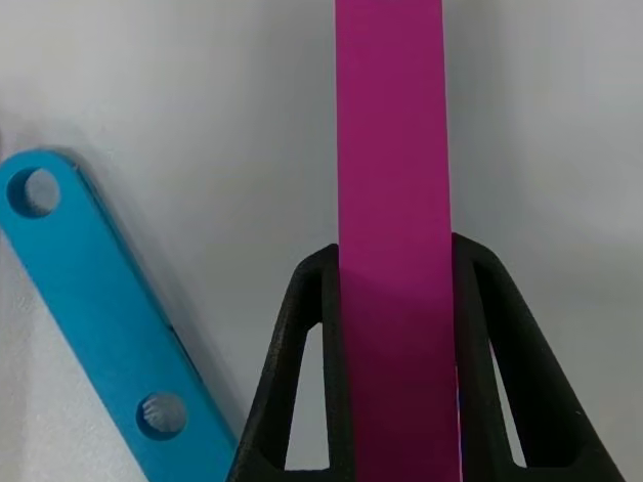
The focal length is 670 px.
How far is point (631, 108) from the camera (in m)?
0.147
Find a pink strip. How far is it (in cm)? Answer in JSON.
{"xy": [392, 255], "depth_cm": 11.8}
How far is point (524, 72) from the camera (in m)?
0.146
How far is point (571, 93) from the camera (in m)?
0.146
